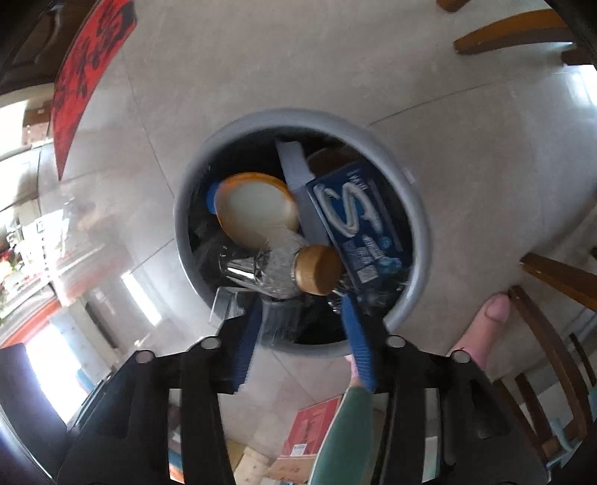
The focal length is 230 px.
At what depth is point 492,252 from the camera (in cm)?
31.9

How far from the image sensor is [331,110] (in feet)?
1.022

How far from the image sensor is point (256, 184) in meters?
0.152

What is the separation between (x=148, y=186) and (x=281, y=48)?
44.7 centimetres

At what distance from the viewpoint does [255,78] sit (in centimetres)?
31.5

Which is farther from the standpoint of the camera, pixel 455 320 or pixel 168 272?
pixel 168 272

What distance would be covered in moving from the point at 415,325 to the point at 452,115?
404 millimetres

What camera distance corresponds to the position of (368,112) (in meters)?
0.298

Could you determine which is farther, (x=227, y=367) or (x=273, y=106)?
(x=273, y=106)

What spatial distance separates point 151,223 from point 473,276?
76.1 cm

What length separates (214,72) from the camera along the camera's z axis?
0.325 meters

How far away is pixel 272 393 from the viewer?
2.061 ft

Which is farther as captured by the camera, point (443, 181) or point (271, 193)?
point (443, 181)

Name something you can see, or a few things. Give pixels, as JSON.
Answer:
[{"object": "gold cap", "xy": [317, 270]}, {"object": "red banner", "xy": [86, 71]}, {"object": "dark blue box", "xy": [358, 220]}]

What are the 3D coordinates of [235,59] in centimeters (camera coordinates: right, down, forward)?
(-12.3, -34.0, 30.6)

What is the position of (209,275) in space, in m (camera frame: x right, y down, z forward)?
(-0.084, 0.029, 0.195)

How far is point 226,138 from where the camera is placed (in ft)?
0.441

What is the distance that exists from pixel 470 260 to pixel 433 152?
0.208m
